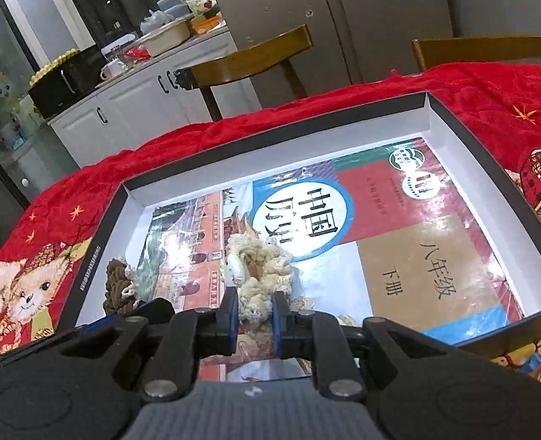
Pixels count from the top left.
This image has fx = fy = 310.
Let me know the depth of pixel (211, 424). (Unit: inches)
1.8 inches

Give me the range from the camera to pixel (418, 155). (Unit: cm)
23.7 centimetres

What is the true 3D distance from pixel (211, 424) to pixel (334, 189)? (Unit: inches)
8.6 inches

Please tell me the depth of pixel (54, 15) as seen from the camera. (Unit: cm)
147.1 centimetres

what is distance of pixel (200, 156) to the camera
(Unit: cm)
29.6 centimetres

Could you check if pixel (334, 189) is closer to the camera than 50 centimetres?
yes

